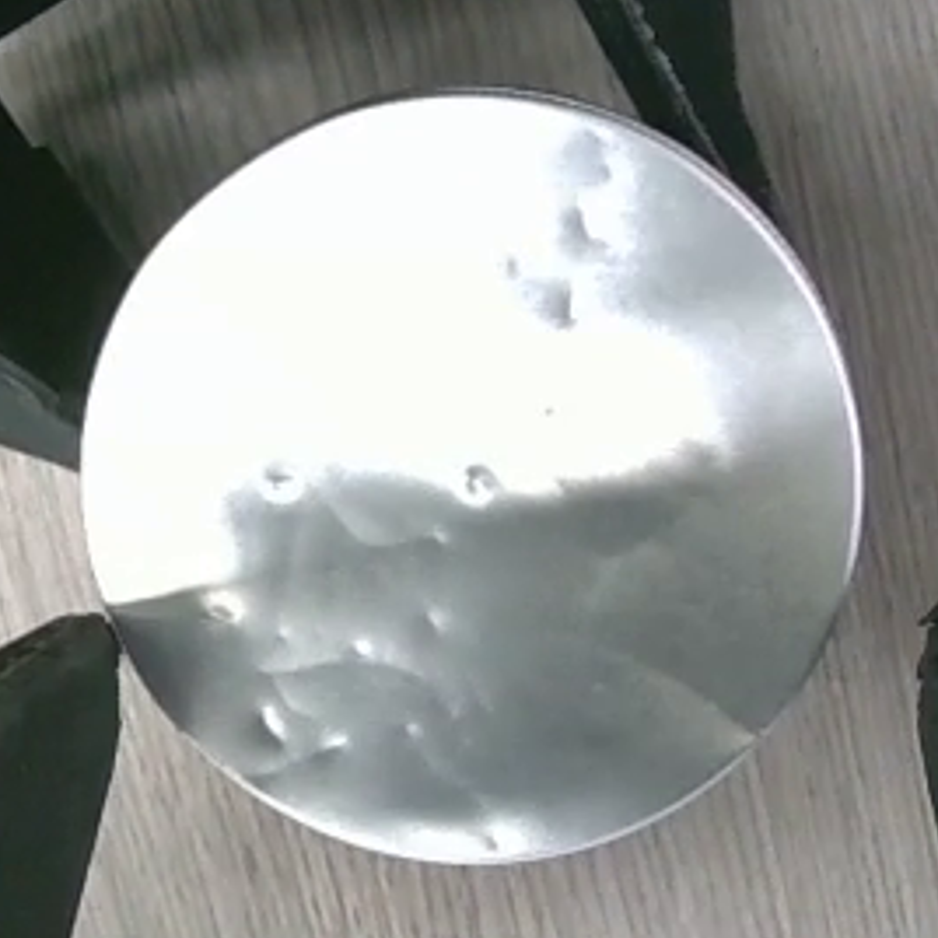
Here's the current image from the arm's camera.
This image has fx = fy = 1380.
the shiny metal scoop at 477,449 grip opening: 8.1 centimeters
